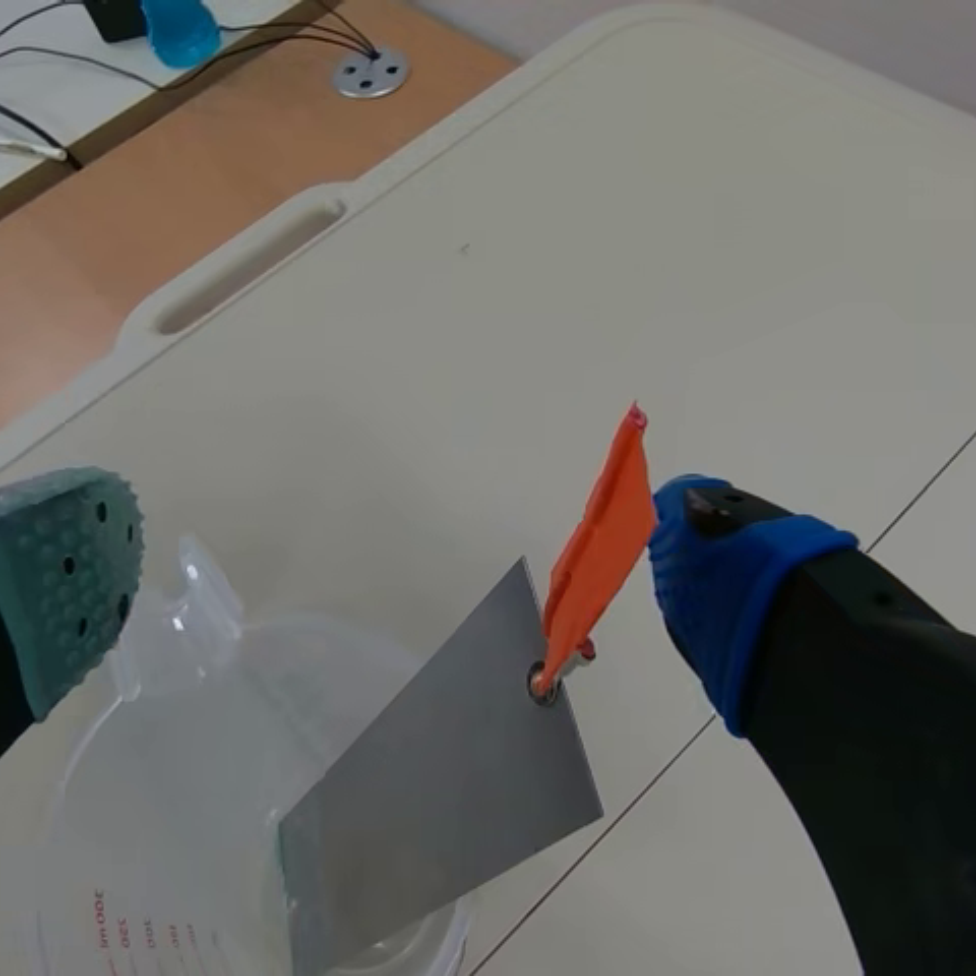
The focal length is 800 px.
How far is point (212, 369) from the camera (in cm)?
32.5
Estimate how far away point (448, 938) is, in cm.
21.8
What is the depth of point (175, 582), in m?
0.282
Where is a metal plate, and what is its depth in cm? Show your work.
Position in the image: (362, 76)
Opposite edges: (334, 82), (407, 65)
Size in pixels = sqrt((407 - 334)^2 + (82 - 65)^2) = 75 px
Real size ≈ 7.1 cm
Depth = focal length * real size / size in pixels = 800 * 7.1 / 75 = 75.7 cm
